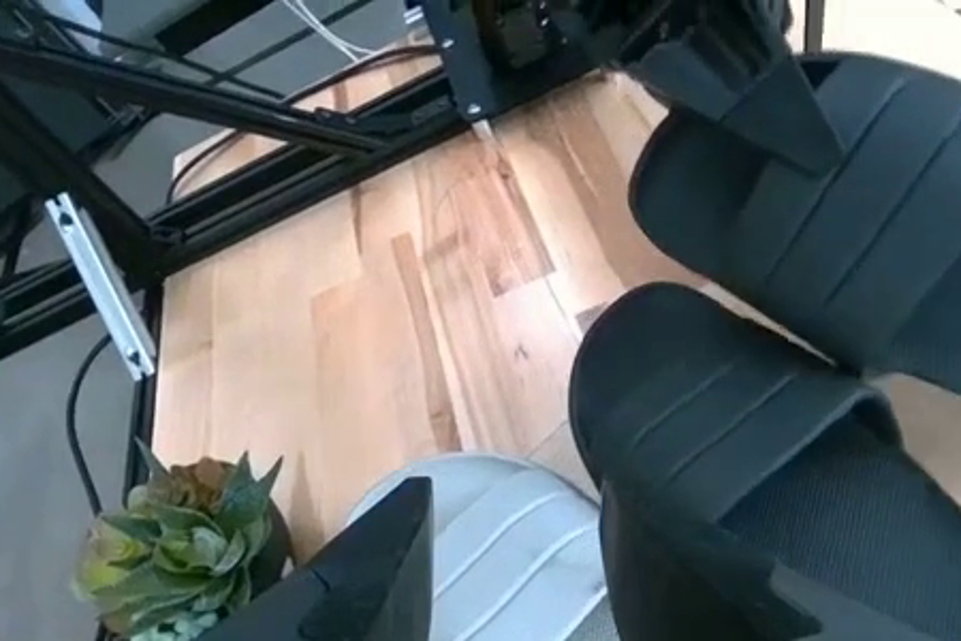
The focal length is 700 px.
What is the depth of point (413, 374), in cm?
44.7
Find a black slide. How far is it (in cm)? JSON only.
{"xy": [932, 257], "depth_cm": 22.6}
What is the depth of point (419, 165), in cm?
55.8
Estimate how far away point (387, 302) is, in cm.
49.0
